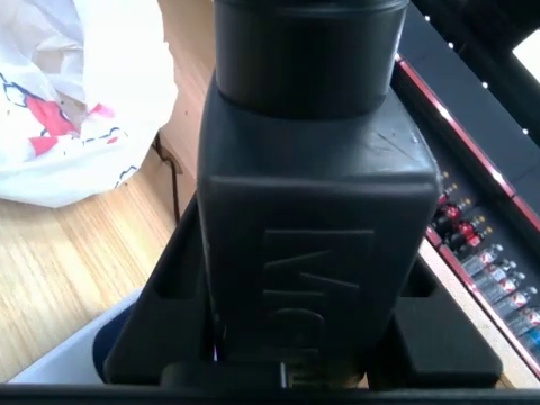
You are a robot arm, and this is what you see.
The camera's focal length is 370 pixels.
Prompt: Is it more than 400 millimetres from the camera to the shopping bag seen at (20, 101)?
Response: No

Prompt: How far back from the lens is the spot at pixel (5, 279)? Measure in mm.
Response: 161 millimetres

Prompt: The spot at pixel (468, 273) is how far from the camera? Measure in mm.
Response: 1808 millimetres

Prompt: Measure how far the spot at pixel (468, 273) and the shopping bag seen at (20, 101) are from each other. Measure in mm.
Response: 1966 millimetres

Prompt: I'd like to know how much farther the spot at pixel (479, 286) is than the spot at pixel (279, 307) from where the camera is. Measure in mm.
Response: 1729 millimetres

Prompt: Where along the depth axis is the spot at pixel (437, 96), counting from the camera? Measure in mm.
Response: 1957 millimetres

